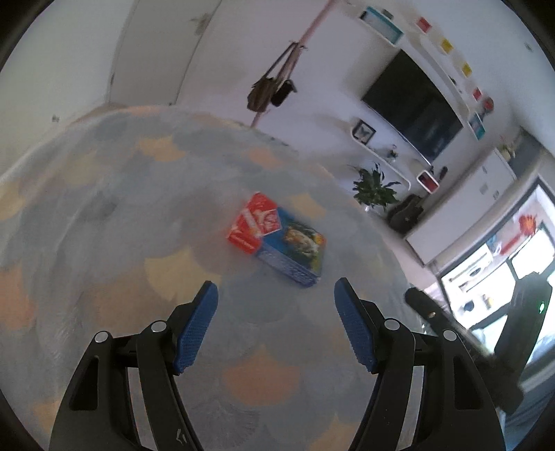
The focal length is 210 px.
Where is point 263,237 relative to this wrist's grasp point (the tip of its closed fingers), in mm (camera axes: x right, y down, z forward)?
(-11, -28, 39)

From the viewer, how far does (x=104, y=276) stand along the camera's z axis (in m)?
0.104

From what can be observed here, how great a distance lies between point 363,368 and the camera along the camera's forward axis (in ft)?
0.536

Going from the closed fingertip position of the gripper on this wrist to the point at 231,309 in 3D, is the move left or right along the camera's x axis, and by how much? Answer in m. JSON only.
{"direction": "left", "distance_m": 0.033}

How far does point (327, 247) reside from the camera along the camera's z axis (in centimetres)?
24.5

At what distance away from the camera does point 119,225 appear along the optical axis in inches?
5.13

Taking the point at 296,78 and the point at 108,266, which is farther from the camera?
the point at 296,78

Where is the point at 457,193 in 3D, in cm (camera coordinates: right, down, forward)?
(193.8, -38.9, 168.2)

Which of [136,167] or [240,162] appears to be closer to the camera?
[136,167]

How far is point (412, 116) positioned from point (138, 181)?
6.474 feet

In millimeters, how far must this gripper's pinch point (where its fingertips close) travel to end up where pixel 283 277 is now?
57

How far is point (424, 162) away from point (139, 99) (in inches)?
108.44

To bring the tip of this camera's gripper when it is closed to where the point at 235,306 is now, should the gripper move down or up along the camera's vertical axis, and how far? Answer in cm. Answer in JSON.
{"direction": "down", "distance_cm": 2.2}

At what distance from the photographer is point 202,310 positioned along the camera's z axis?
0.296 feet

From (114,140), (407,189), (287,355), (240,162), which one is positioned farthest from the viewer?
(407,189)

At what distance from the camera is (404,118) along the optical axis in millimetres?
1386

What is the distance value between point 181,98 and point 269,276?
5.813 feet

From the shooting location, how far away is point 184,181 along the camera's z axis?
19.3cm

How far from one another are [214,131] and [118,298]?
0.818 ft

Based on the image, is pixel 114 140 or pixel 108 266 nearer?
pixel 108 266

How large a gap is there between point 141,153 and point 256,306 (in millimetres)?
190

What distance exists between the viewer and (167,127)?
0.224 m

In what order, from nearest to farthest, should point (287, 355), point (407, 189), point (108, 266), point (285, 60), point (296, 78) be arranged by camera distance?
1. point (108, 266)
2. point (287, 355)
3. point (285, 60)
4. point (296, 78)
5. point (407, 189)

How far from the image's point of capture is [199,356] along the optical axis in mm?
112

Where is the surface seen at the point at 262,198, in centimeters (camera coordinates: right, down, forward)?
(-1.4, -2.8, 19.8)

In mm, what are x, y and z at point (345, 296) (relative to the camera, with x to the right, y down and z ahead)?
(33, 33, 97)

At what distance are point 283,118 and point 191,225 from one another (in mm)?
1611
